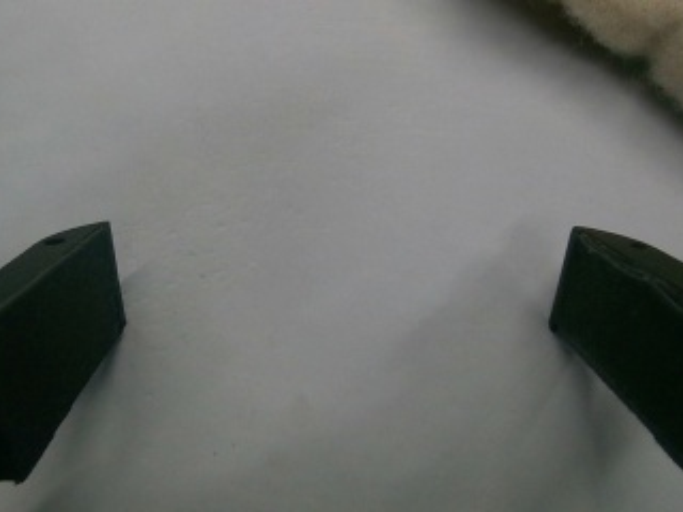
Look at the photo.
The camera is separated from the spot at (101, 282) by 79 mm.
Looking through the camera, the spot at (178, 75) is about 122 mm away.
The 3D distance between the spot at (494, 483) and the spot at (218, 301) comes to 65 mm.
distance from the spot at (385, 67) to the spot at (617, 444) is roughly 105 mm
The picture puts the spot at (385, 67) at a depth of 130 mm.
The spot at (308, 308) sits 99 mm from the camera.
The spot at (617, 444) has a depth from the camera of 94 mm.
